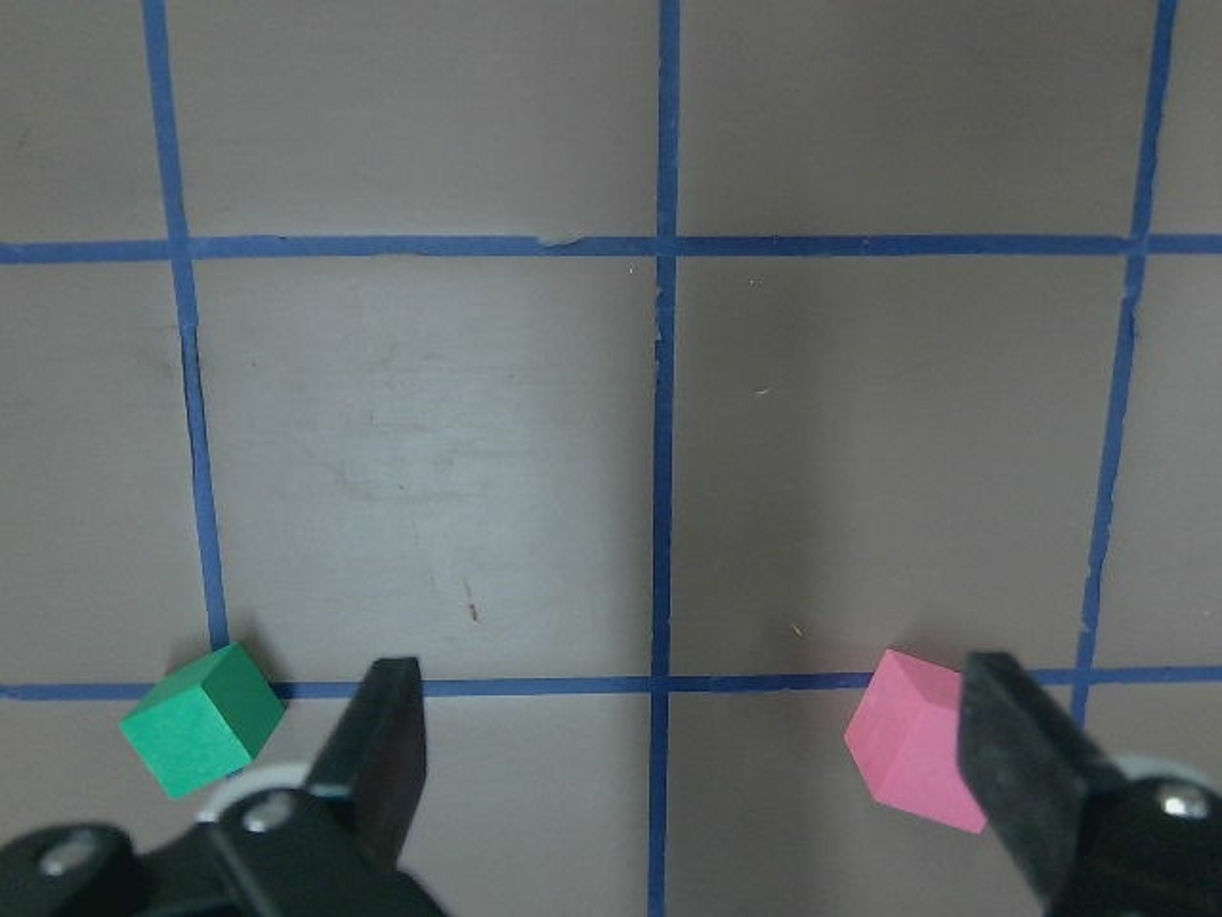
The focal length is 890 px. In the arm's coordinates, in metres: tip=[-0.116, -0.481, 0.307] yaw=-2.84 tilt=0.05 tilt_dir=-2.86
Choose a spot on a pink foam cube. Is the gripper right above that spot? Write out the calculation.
Pink foam cube: at (902, 736)
Spot straight below the gripper: (632, 408)
Error right in the picture ≈ 0.130 m
Error up in the picture ≈ -0.162 m
Picture right, in the arm's axes = (cos(yaw), sin(yaw)) = (cos(-2.84), sin(-2.84)) = (-0.955, -0.297)
Picture up, in the arm's axes = (-sin(yaw), cos(yaw)) = (0.297, -0.955)
Move = error right · picture right + error up · picture up = 0.130 · (-0.955, -0.297) + (-0.162) · (0.297, -0.955) = (-0.172, 0.116) m
New position = tip + move = (-0.116, -0.481) + (-0.172, 0.116) = (-0.288, -0.365) m
Distance to move = √((-0.172)² + 0.116²) = 0.207 m
Lined up (within 0.02 m)? 0.207 ≥ 0.02, so no
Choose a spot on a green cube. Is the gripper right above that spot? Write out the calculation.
Green cube: at (205, 721)
Spot straight below the gripper: (632, 408)
Error right in the picture ≈ -0.215 m
Error up in the picture ≈ -0.143 m
Picture right, in the arm's axes = (cos(yaw), sin(yaw)) = (cos(-2.84), sin(-2.84)) = (-0.955, -0.297)
Picture up, in the arm's axes = (-sin(yaw), cos(yaw)) = (0.297, -0.955)
Move = error right · picture right + error up · picture up = -0.215 · (-0.955, -0.297) + (-0.143) · (0.297, -0.955) = (0.163, 0.200) m
New position = tip + move = (-0.116, -0.481) + (0.163, 0.200) = (0.047, -0.281) m
Distance to move = √(0.163² + 0.200²) = 0.258 m
Lined up (within 0.02 m)? 0.258 ≥ 0.02, so no
